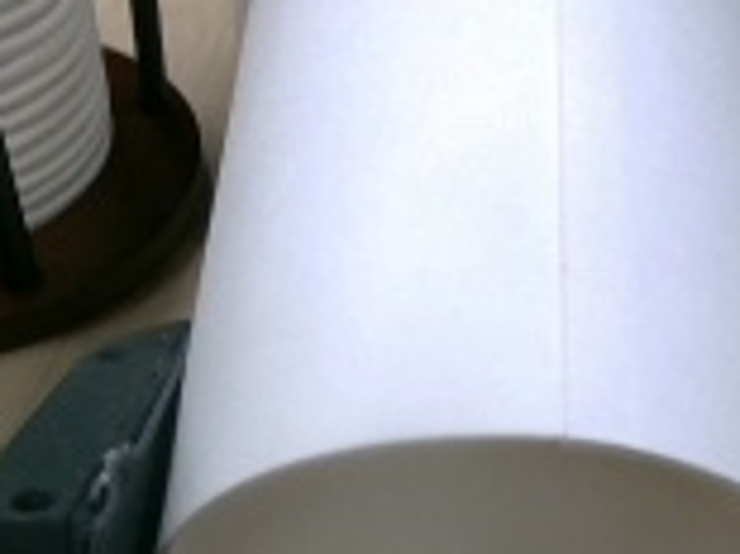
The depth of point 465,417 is 6cm.
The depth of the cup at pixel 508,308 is 7cm.
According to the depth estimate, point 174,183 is 24cm from the camera.
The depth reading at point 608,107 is 8cm.
